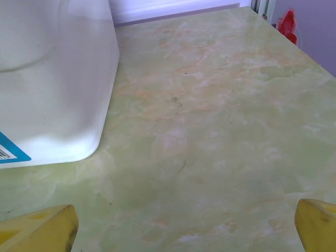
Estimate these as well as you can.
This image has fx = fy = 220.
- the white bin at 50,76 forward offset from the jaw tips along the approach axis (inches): 2.4
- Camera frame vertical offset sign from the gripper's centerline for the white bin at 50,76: up
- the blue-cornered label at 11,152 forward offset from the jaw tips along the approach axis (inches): 3.0
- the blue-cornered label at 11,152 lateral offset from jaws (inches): 5.3 left
